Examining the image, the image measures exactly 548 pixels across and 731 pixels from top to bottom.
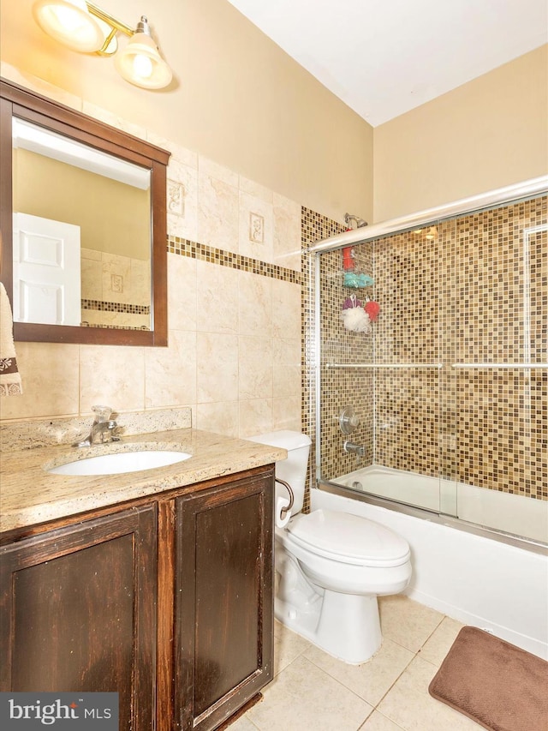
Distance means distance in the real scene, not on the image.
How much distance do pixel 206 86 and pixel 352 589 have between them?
2.19 m

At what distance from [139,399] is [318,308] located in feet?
4.08

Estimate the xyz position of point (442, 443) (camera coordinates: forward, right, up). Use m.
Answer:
(2.13, 0.94, -0.44)

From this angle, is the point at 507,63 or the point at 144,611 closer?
the point at 144,611

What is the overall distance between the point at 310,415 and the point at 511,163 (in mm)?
1832

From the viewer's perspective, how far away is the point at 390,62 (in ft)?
7.12

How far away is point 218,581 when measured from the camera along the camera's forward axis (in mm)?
1067

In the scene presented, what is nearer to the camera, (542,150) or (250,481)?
(250,481)

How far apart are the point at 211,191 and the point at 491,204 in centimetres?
124

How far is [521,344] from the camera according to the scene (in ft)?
6.46

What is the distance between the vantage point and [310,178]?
2.24 m

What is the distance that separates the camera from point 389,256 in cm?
234

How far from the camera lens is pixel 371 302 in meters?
2.48

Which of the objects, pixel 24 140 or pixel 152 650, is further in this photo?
pixel 24 140

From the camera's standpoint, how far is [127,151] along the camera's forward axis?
142 centimetres

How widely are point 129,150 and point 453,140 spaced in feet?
6.60

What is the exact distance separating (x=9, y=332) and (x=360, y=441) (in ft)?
6.69

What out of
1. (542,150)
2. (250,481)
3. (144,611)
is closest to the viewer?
(144,611)

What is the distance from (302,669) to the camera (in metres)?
1.44

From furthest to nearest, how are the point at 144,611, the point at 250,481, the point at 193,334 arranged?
the point at 193,334, the point at 250,481, the point at 144,611

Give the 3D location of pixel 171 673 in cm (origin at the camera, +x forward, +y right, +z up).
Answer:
(97, -26, -79)

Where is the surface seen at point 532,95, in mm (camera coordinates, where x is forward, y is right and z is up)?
(2078, 1414, 1478)

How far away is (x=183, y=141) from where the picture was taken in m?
1.61
